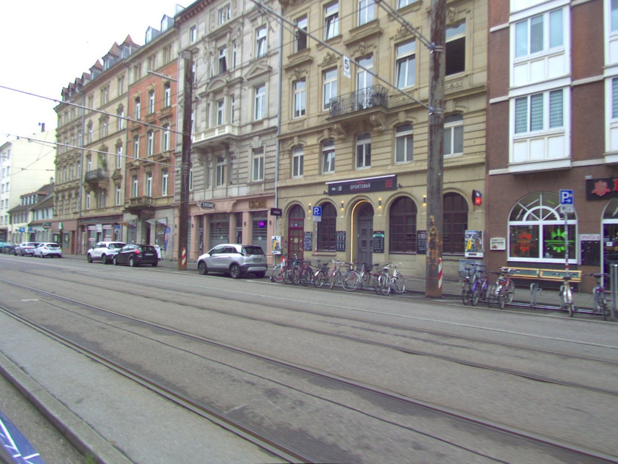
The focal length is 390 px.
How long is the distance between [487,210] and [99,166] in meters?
37.1

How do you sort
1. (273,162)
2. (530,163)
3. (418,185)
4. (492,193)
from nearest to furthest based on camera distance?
(530,163)
(492,193)
(418,185)
(273,162)

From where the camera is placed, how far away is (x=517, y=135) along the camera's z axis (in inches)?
552

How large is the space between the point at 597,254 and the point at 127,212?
34643 mm

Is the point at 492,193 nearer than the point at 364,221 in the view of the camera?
Yes

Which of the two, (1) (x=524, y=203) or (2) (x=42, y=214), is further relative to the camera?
(2) (x=42, y=214)

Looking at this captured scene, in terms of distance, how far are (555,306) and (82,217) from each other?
45.8 m

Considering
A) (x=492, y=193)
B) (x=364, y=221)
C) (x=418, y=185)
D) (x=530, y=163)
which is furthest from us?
(x=364, y=221)

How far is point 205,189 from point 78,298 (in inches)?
729

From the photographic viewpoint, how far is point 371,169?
1846 centimetres

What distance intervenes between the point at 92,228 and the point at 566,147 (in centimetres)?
4234

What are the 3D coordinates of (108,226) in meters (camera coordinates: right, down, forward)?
(-20.15, -0.55, 38.52)

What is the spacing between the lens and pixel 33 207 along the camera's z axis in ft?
188

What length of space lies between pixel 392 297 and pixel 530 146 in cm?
737

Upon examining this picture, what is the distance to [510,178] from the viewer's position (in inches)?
571

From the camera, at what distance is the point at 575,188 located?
13179 millimetres

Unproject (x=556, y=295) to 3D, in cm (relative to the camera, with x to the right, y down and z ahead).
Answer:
(773, 194, 1212)

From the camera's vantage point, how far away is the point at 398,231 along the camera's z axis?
17.9m

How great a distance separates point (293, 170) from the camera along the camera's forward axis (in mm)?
22461

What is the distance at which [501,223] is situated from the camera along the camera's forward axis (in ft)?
48.1

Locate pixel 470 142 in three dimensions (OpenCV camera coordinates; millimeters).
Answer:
(6488, -3480, 15552)

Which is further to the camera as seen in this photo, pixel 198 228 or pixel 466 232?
pixel 198 228

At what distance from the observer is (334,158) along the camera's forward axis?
65.5 ft
